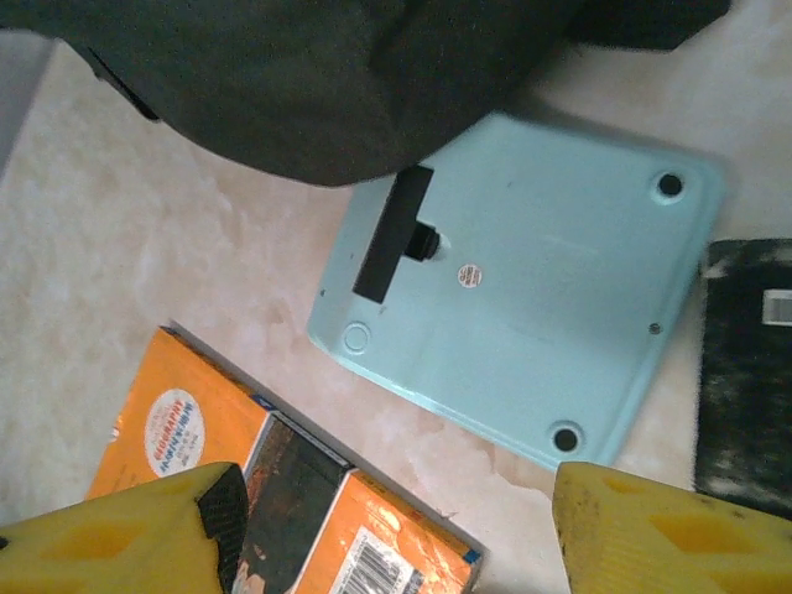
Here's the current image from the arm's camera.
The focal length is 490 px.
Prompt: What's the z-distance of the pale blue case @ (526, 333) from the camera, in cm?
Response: 17.3

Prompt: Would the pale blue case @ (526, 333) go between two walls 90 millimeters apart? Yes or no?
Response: No

